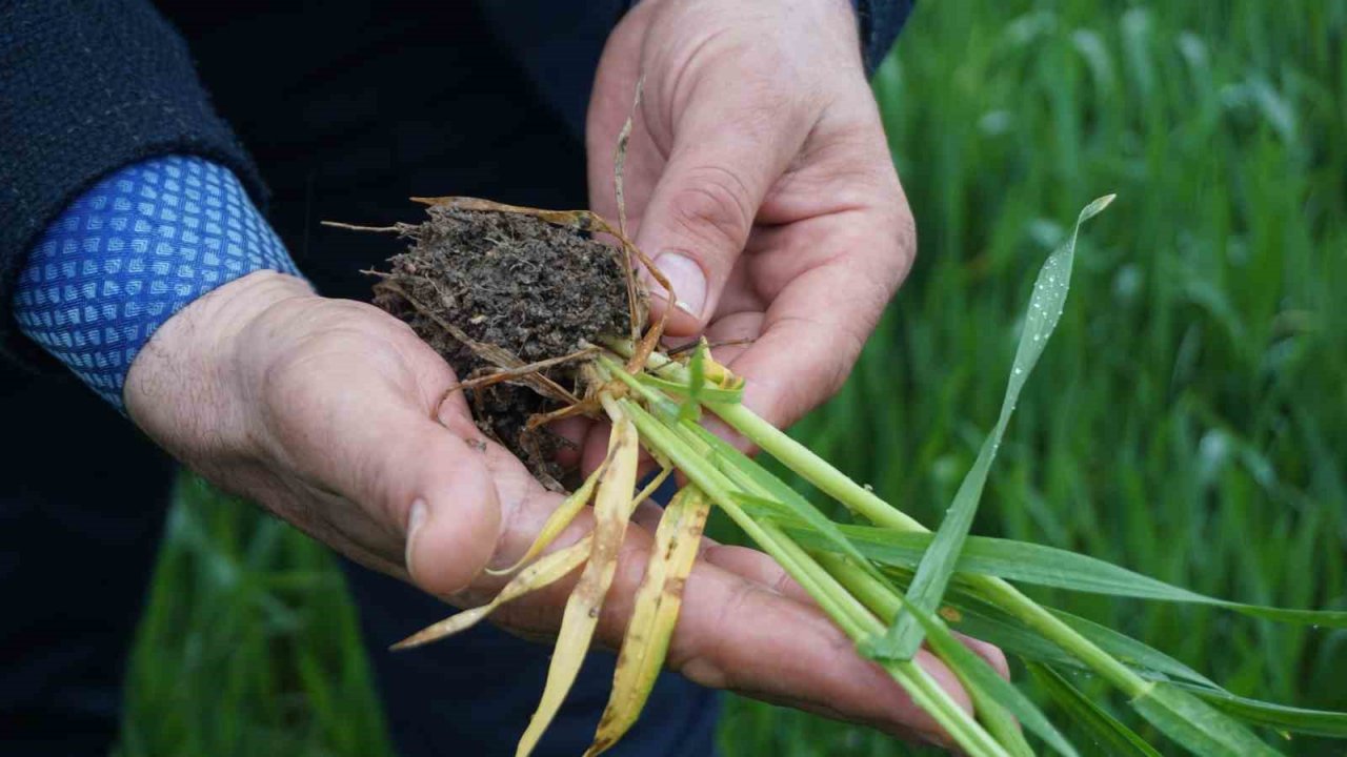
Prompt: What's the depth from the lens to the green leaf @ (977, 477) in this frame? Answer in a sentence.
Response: From the viewpoint of this photo, the green leaf @ (977, 477) is 398 millimetres away.

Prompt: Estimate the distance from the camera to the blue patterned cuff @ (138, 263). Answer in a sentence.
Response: From the viewpoint of this photo, the blue patterned cuff @ (138, 263) is 458 millimetres away.

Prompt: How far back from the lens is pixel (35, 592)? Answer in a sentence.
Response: The z-distance from the camera to pixel (35, 592) is 581 millimetres.

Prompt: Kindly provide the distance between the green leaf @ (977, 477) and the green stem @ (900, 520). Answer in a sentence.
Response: The vector from the green leaf @ (977, 477) to the green stem @ (900, 520) has a length of 27 millimetres.

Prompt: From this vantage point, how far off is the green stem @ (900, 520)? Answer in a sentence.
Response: In camera coordinates, the green stem @ (900, 520) has a depth of 420 millimetres.

